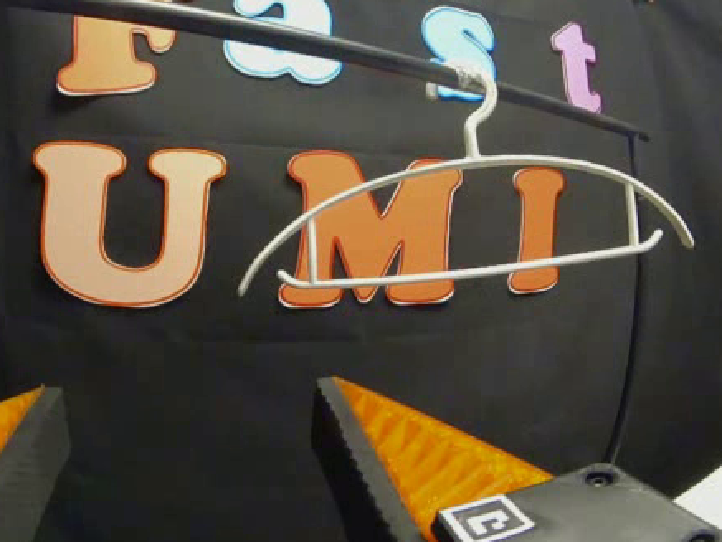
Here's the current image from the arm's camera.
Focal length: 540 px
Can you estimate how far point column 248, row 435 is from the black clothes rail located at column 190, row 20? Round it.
76 cm
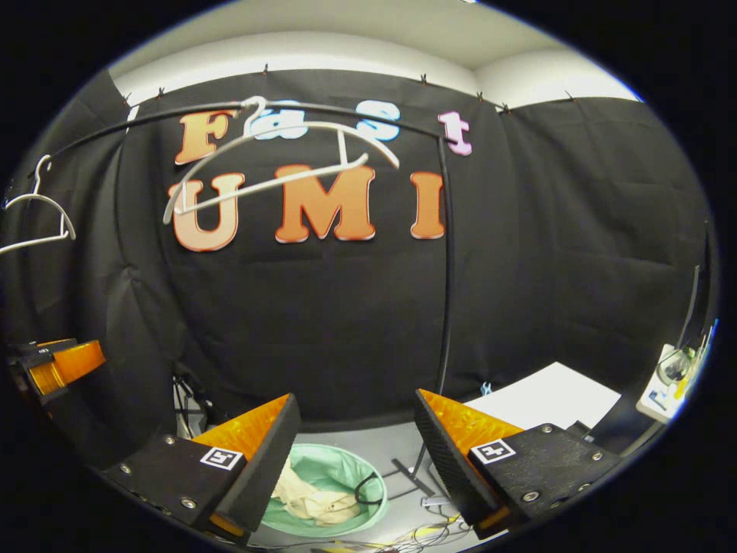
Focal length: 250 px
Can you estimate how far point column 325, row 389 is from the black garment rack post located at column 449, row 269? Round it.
87 cm
